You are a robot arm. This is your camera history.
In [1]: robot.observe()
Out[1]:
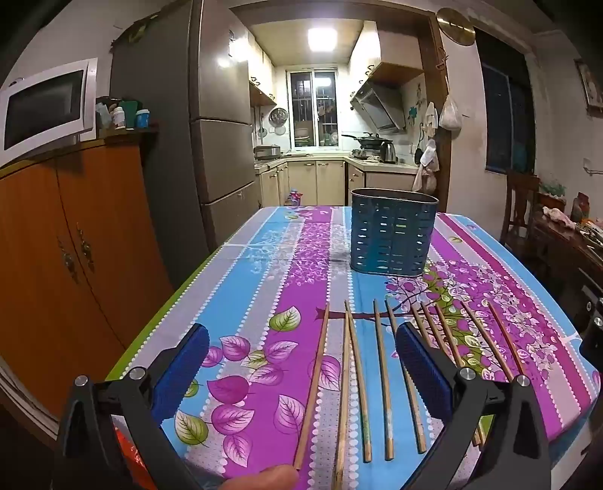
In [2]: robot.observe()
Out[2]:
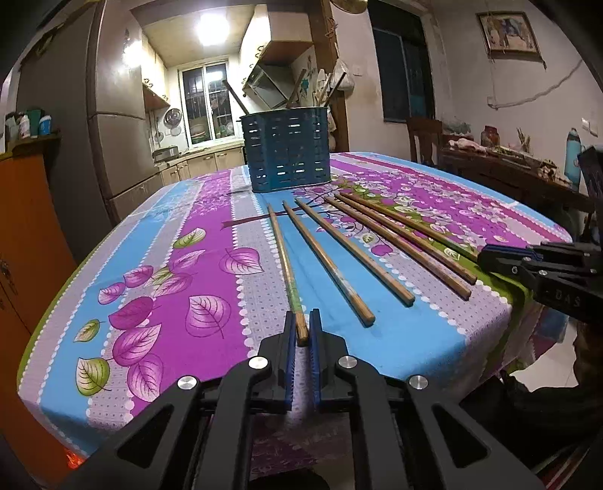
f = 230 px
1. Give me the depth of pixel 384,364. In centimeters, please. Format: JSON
{"value_cm": 10.4}
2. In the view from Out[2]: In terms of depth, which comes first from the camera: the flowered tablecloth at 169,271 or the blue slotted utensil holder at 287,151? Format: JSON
{"value": "flowered tablecloth"}
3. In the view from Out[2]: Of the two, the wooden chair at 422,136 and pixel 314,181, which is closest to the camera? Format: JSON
{"value": "pixel 314,181"}
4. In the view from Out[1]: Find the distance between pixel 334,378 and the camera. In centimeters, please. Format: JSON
{"value_cm": 23.0}
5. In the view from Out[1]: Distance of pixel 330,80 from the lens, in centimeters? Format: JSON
{"value_cm": 285.4}
